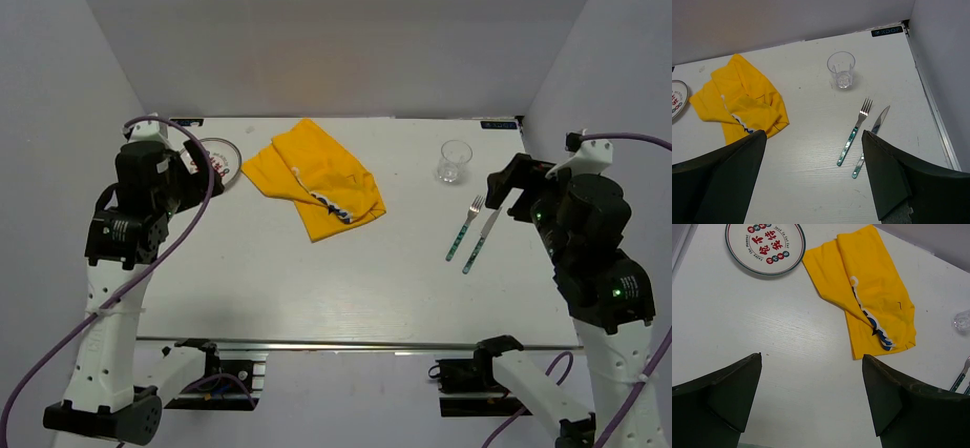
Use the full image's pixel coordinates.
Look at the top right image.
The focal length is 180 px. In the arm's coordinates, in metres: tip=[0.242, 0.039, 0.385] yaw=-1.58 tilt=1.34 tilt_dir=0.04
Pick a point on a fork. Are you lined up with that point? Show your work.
Fork: pixel (854, 133)
Going straight down, the gripper lands at: (847, 182)
Gap right in the image ≈ 0.028 m
Gap up in the image ≈ 0.132 m
Image right, in the arm's axes = (cos(yaw), sin(yaw)) = (cos(-1.58), sin(-1.58)) = (-0.009, -1.000)
Image up, in the arm's axes = (-sin(yaw), cos(yaw)) = (1.000, -0.009)
Move = gap right × image right + gap up × image up = 0.028 × (-0.009, -1.000) + 0.132 × (1.000, -0.009) = (0.132, -0.029) m
Goal = tip + move = (0.242, 0.039) + (0.132, -0.029) = (0.374, 0.010) m
Distance to move = √(0.132² + (-0.029)²) = 0.135 m
Lined up (within 0.02 m)? 0.135 ≥ 0.02, so no
